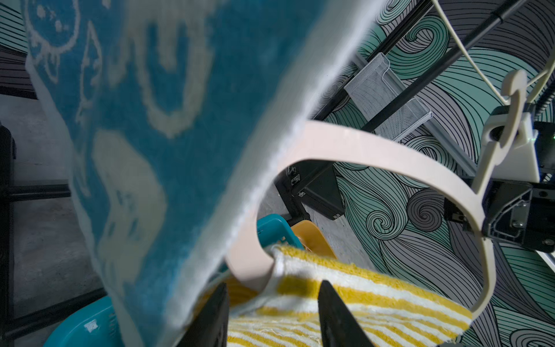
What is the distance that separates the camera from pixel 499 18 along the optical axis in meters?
0.313

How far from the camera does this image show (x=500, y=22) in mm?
316

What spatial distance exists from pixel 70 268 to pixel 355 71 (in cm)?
93.9

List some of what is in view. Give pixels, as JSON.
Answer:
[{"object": "pink hanger", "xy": [361, 146]}]

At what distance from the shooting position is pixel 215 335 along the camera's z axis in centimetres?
7.0

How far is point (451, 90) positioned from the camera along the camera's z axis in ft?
2.025

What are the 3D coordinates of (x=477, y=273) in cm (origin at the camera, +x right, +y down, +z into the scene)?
(63.1, 28.0, 60.1)

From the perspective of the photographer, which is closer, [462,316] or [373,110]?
[462,316]

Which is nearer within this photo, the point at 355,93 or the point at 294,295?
the point at 294,295

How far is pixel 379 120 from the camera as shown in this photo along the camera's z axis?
437 mm

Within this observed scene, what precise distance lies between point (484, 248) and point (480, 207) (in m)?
0.079

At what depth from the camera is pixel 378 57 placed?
68.4 cm

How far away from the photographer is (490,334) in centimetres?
58.6

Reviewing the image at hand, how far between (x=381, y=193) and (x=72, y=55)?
33.97 inches

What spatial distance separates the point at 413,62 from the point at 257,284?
878mm

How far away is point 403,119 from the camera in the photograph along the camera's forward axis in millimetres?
642

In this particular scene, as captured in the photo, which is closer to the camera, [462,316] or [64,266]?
[462,316]

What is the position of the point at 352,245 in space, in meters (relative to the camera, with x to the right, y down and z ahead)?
(0.293, 0.236, 0.723)
